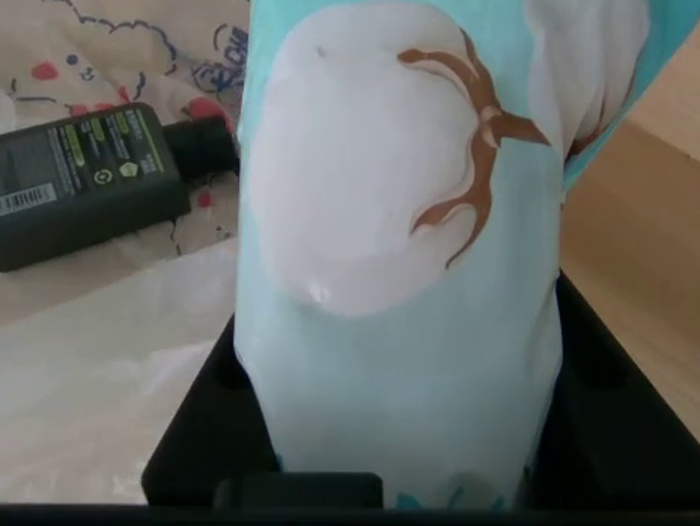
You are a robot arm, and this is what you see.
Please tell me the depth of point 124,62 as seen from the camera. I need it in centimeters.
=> 33.5
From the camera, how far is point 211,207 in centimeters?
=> 29.0
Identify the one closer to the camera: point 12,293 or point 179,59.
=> point 12,293
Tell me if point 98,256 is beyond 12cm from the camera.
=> yes
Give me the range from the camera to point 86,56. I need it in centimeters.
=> 33.2
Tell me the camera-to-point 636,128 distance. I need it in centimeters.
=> 35.9
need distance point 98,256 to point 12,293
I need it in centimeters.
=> 4.2
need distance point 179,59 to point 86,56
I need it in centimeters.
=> 5.9
